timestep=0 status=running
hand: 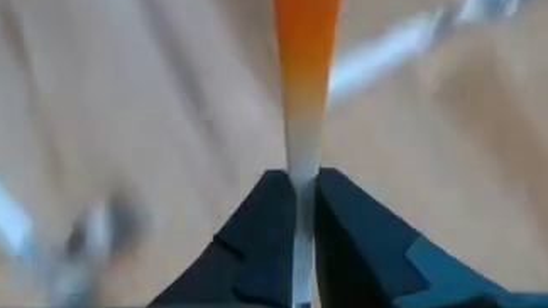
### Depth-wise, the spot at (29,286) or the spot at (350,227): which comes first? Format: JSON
{"result": "spot at (350,227)"}

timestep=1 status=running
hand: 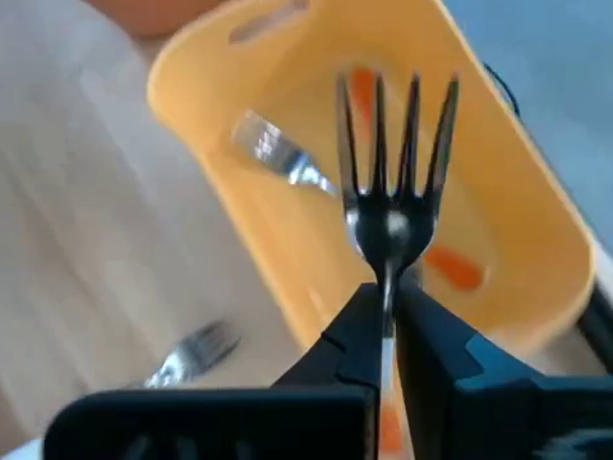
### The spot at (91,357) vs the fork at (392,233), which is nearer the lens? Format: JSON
{"result": "fork at (392,233)"}

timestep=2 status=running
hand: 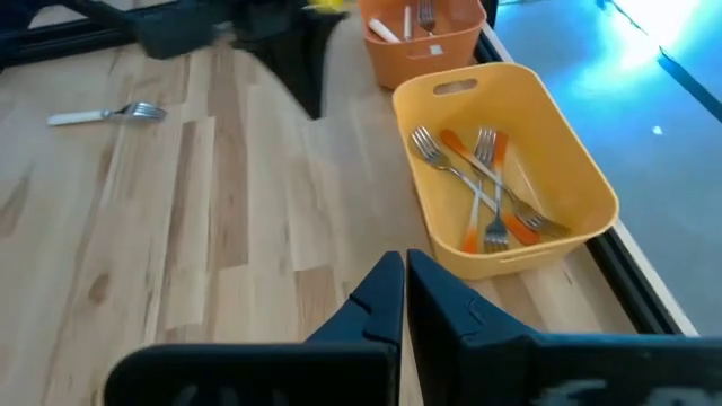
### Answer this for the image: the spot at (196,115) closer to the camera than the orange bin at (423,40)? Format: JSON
{"result": false}

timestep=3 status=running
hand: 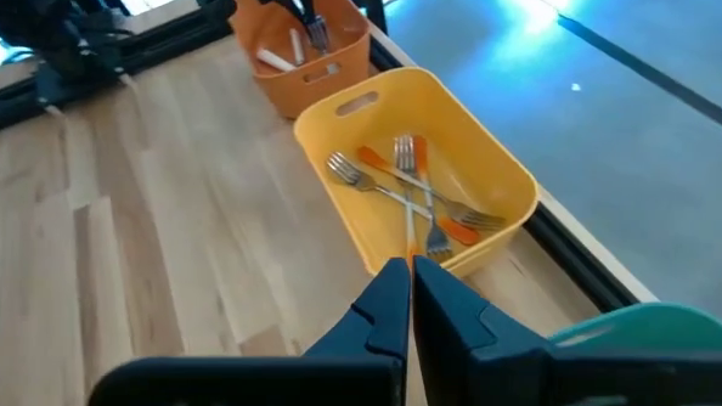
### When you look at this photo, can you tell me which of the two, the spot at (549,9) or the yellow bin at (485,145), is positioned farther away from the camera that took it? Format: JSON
{"result": "spot at (549,9)"}

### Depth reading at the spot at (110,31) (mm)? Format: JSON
{"result_mm": 600}

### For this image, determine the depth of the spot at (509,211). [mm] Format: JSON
{"result_mm": 330}

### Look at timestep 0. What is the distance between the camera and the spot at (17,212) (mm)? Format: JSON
{"result_mm": 348}

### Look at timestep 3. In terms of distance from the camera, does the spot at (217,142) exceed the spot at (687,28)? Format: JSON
{"result": false}

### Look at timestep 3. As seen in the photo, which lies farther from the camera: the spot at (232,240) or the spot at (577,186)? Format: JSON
{"result": "spot at (577,186)"}

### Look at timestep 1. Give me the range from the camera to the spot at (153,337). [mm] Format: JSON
{"result_mm": 266}

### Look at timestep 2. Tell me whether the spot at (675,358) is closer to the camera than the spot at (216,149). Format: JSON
{"result": true}

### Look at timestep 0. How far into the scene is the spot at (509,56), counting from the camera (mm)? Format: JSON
{"result_mm": 312}

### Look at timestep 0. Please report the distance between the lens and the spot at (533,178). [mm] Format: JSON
{"result_mm": 289}

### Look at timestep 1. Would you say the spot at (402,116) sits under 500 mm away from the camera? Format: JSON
{"result": true}

